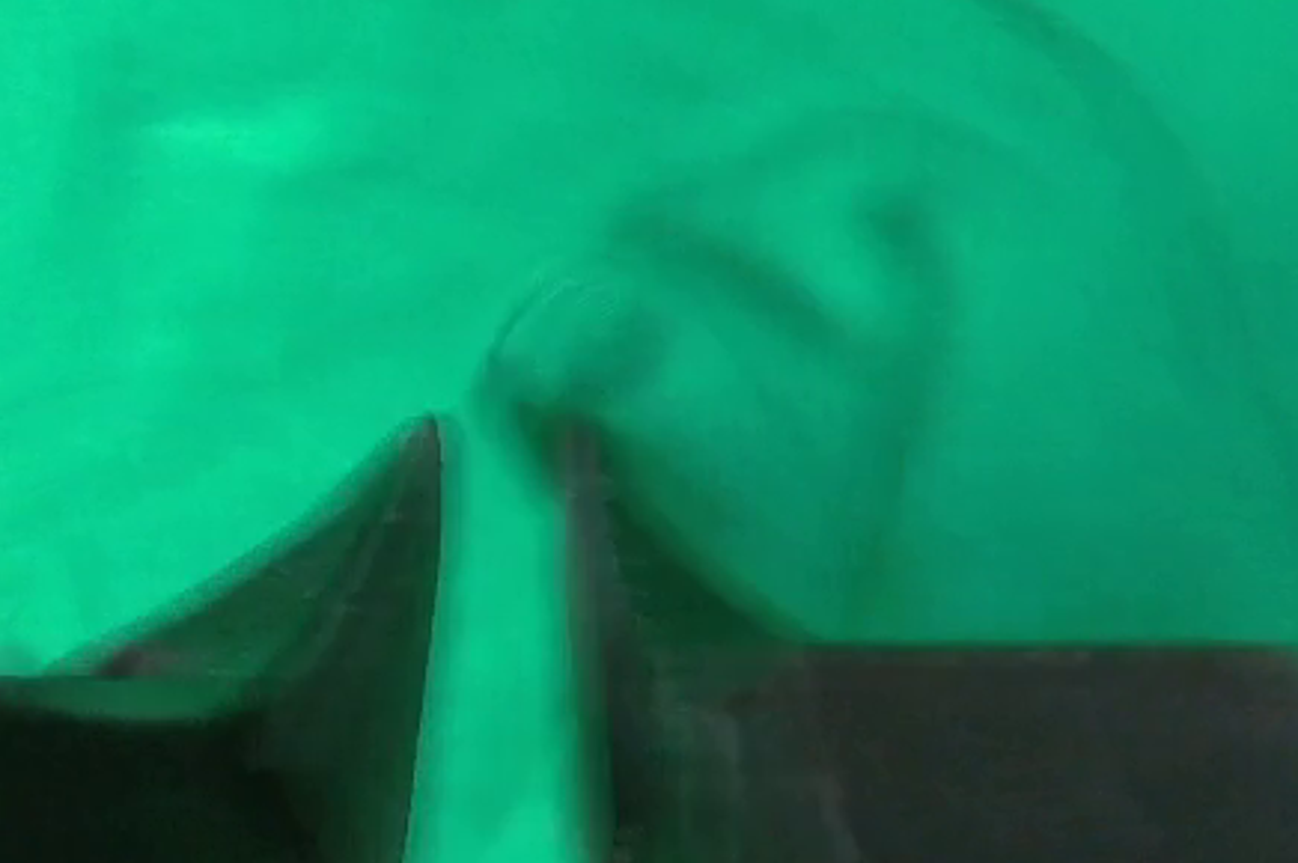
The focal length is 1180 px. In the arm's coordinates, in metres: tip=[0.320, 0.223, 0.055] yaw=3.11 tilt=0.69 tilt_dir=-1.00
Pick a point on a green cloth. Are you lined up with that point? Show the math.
Green cloth: pixel (858, 46)
Going straight down, the gripper lands at: (612, 349)
Error right in the picture: about 0.033 m
Error up in the picture: about 0.048 m
Picture right, in the arm's axes = (cos(yaw), sin(yaw)) = (cos(3.11), sin(3.11)) = (-1.000, 0.032)
Picture up, in the arm's axes = (-sin(yaw), cos(yaw)) = (-0.032, -1.000)
Move = error right * picture right + error up * picture up = 0.033 * (-1.000, 0.032) + 0.048 * (-0.032, -1.000) = (-0.035, -0.047) m
Goal = tip + move = (0.320, 0.223) + (-0.035, -0.047) = (0.285, 0.176) m
Length of the move = sqrt((-0.035)^2 + (-0.047)^2) = 0.059 m
Lined up (within 0.02 m)? 0.059 >= 0.02, so no
